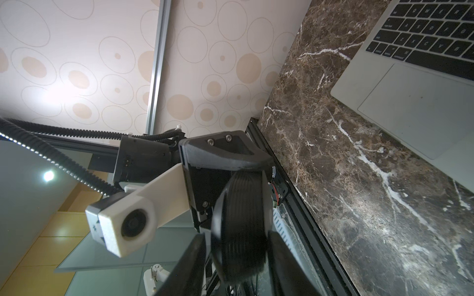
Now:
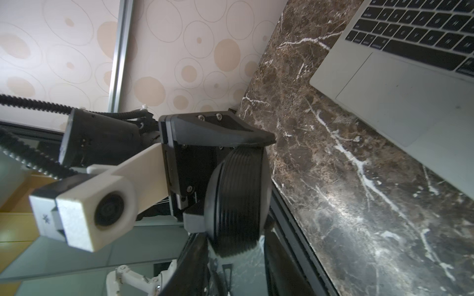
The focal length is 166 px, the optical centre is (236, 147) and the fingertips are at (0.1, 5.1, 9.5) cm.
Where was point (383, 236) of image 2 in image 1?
[411, 250]
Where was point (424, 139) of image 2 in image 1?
[451, 153]
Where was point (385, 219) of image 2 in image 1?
[413, 232]
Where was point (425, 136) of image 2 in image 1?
[452, 151]
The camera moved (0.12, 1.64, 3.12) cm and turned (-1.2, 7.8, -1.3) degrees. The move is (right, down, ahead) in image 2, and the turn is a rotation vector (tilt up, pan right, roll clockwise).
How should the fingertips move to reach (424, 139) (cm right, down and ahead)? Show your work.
Same point in image 1: (451, 153)
Lens distortion: small
Without the rotation = (451, 153) rotated by (1.2, -7.8, 1.3) degrees = (399, 153)
Parallax in x = 399 − 424 = -25 px
Pixels from centre = 399 − 236 = 163 px
Depth = (focal length × move right − pixels from centre × move ahead) / parallax = (166 × 0.12 − 163 × 3.12) / (-25) = (19.92 − 508.56) / (-25) = -488.64 / (-25) = 19.5 cm
Right of the camera ≈ 22.2 cm
Down from the camera ≈ -0.8 cm
From the fingertips = (right, down, depth) − fingertips = (22.2, -0.8, 19.5) − (0.1, 5.1, 9.5) = (22.1, -5.9, 10.0) cm
If I closed now, would that point be between the fingertips? no
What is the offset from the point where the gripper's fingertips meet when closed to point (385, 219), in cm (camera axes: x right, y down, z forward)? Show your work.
Same point in image 1: (413, 232)
Lens distortion: small
Without the rotation = (413, 232) rotated by (1.2, -7.8, 1.3) degrees = (368, 221)
Parallax in x = 368 − 385 = -17 px
Pixels from centre = 368 − 236 = 132 px
Depth = (focal length × move right − pixels from centre × move ahead) / parallax = (166 × 0.12 − 132 × 3.12) / (-17) = (19.92 − 411.84) / (-17) = -391.92 / (-17) = 23.1 cm
Right of the camera ≈ 20.8 cm
Down from the camera ≈ 9.5 cm
From the fingertips = (right, down, depth) − fingertips = (20.8, 9.5, 23.1) − (0.1, 5.1, 9.5) = (20.7, 4.4, 13.6) cm
If I closed now, would that point be between the fingertips? no
